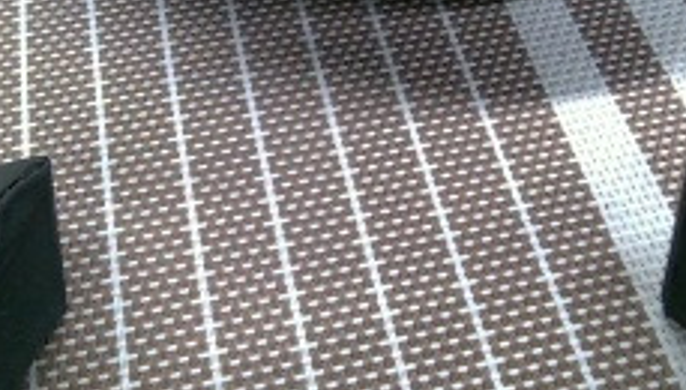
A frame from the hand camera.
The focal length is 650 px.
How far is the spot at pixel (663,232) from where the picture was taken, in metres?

0.105 metres

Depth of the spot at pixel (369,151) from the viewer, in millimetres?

109 millimetres

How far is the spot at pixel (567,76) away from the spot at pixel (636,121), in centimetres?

1.4 centimetres

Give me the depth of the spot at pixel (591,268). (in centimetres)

10.2 centimetres

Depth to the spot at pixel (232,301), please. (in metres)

0.097 metres

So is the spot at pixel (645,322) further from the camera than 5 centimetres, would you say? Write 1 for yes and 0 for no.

1

